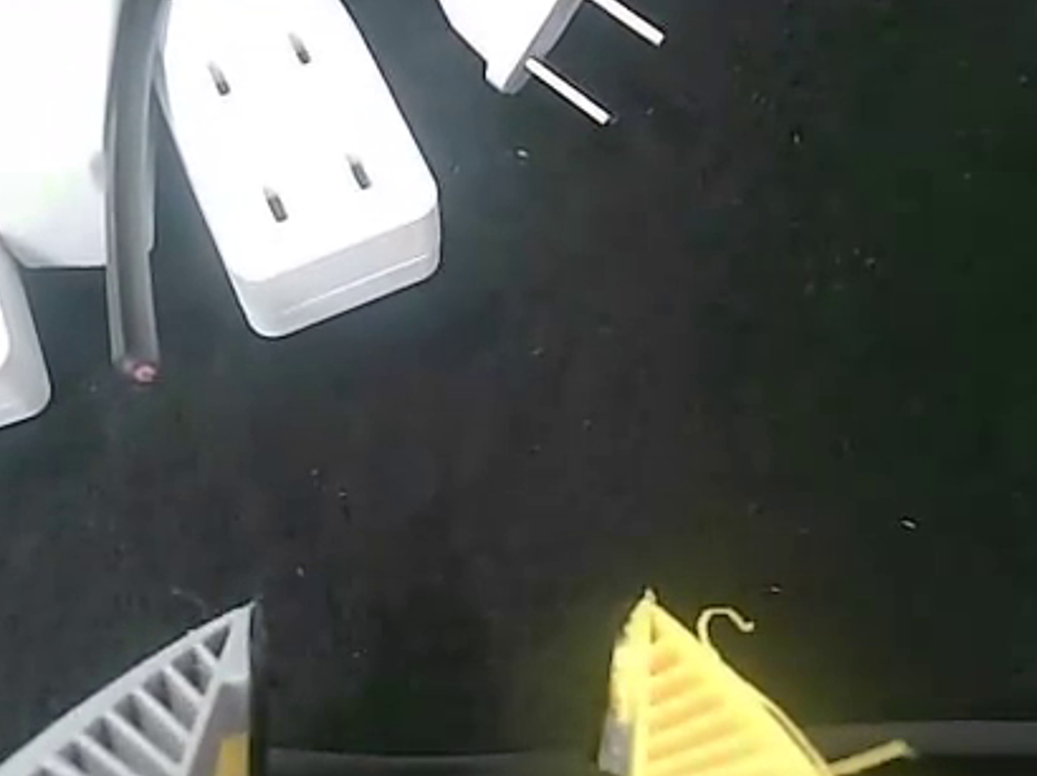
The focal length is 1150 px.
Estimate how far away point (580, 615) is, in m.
0.159
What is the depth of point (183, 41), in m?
0.159
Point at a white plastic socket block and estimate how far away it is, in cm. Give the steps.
Position in the image: (312, 180)
Opposite edges: (187, 176), (388, 93)
Span in the image = √((388 − 187)² + (176 − 93)²) = 217 px
Actual span ≈ 3.0 cm
Distance = focal length × actual span / span in the image = 1150 × 3.0 / 217 = 15.9 cm
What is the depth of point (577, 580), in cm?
16.0
